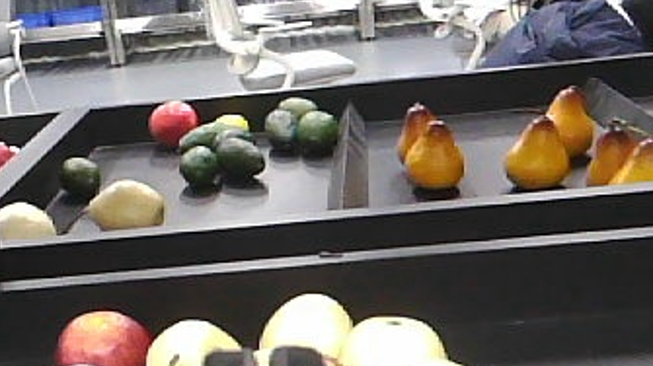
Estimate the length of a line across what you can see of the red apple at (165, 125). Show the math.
True size ≈ 7.7 cm
Endpoints: (153, 137), (187, 106)
Apparent size = √((187 - 153)² + (137 - 106)²) = 46 px
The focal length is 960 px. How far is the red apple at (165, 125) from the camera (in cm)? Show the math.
Depth = focal length × true size / apparent size = 960 × 7.7 / 46 = 160.7 cm
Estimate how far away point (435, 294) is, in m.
0.851
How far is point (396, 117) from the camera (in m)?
1.626
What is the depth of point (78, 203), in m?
1.358
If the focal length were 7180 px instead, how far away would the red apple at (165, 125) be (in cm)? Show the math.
Depth = focal length × true size / apparent size = 7180 × 7.7 / 46 = 1201.9 cm
